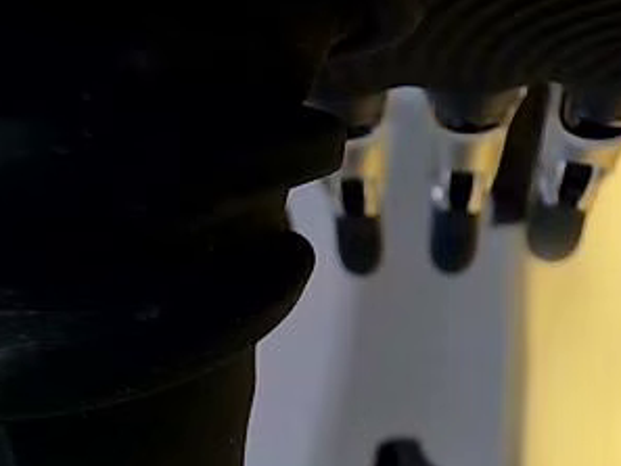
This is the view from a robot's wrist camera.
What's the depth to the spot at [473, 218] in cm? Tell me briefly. 16.8 centimeters from the camera.
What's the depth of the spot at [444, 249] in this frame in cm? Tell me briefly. 17.8 centimeters.
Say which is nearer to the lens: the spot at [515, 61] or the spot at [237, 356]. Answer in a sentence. I'd say the spot at [237, 356].
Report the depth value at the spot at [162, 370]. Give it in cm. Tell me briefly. 6.0 centimeters, roughly.
